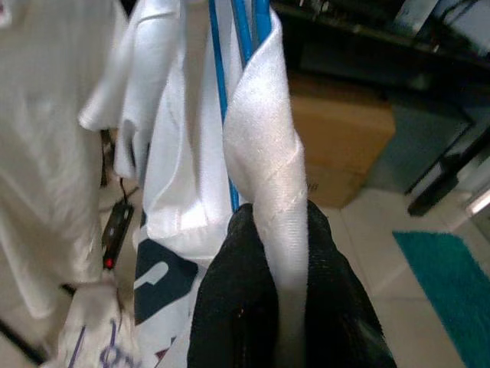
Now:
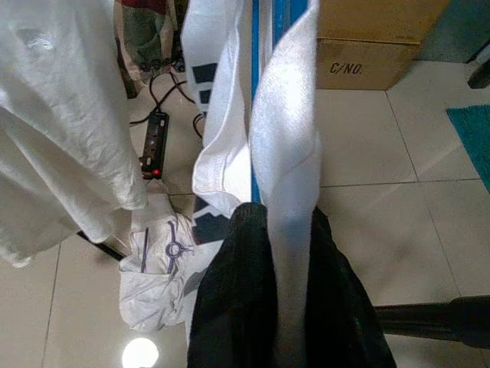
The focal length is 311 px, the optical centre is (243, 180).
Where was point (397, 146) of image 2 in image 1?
[351, 262]
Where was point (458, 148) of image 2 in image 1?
[406, 269]
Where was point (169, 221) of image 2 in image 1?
[112, 320]
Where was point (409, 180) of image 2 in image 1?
hidden
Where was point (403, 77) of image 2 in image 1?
[354, 200]
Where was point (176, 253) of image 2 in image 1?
[111, 360]
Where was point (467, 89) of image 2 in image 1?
[407, 216]
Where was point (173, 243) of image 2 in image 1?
[111, 347]
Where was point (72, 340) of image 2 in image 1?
out of view
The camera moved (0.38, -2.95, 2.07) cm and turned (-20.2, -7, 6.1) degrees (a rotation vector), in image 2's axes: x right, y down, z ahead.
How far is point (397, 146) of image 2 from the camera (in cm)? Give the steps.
Match in image 1: (351, 262)
Lens distortion: small
Corrected for the turn = (351, 262) rotated by (20.2, 7, -6.1) degrees = (395, 138)
Disparity in y = 138 - 146 = -8 px, too small to triangulate
Depth: about 98.1 cm
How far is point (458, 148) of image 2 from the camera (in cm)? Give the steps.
Match in image 1: (406, 269)
Lens distortion: small
Corrected for the turn = (406, 269) rotated by (20.2, 7, -6.1) degrees = (456, 139)
Disparity in y = 139 - 148 = -9 px, too small to triangulate
Depth: about 98.7 cm
